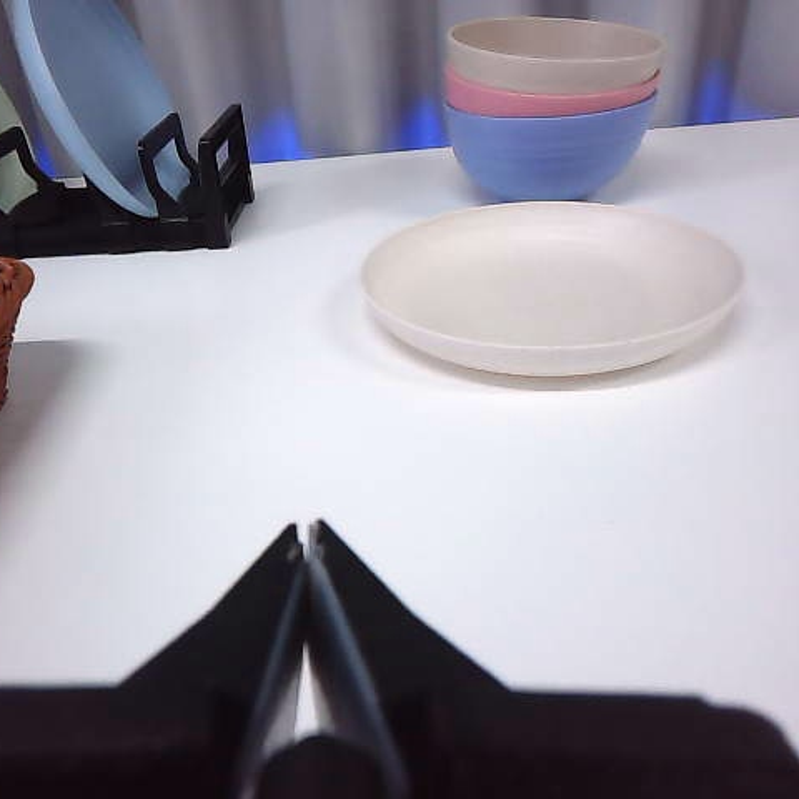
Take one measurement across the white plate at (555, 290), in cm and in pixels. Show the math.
Actual size ≈ 19.1 cm
Opposite edges: (365, 289), (739, 289)
Apparent size = 739 − 365 = 374 px
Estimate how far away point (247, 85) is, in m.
0.733
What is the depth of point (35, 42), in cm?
48.8
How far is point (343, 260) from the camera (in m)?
0.529
